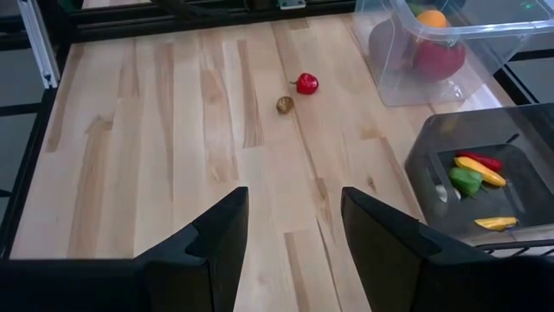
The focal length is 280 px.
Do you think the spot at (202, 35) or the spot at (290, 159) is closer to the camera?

the spot at (290, 159)

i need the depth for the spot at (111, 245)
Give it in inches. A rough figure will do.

roughly 13 inches

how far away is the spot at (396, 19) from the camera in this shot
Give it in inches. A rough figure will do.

roughly 14 inches

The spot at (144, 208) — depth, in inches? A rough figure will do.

roughly 14 inches

